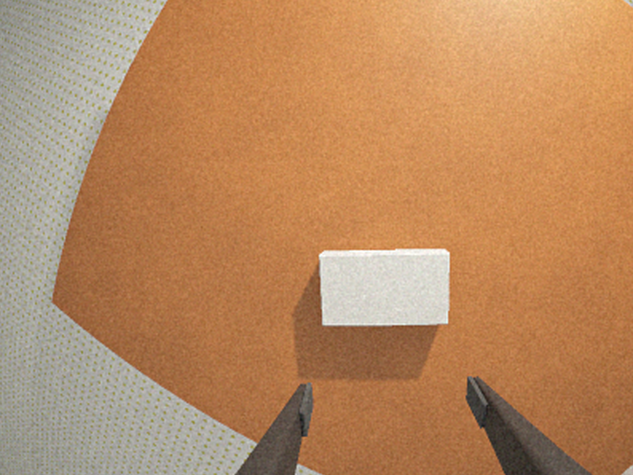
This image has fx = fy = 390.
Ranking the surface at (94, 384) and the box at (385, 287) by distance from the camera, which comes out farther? surface at (94, 384)
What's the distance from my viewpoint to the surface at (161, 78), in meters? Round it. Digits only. 0.39
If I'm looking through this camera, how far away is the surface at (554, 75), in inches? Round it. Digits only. 13
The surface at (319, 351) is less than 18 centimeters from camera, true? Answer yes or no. no
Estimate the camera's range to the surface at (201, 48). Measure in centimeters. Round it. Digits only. 38
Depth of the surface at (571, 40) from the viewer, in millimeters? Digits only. 309
